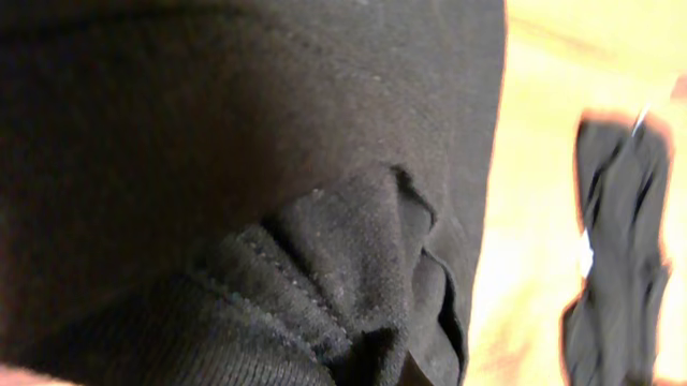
camera-nearest of the spot at (563, 114) and the spot at (651, 233)	the spot at (563, 114)
camera-nearest of the spot at (600, 307) and the spot at (670, 199)	the spot at (600, 307)
the spot at (555, 361) → the spot at (609, 129) length	39 cm
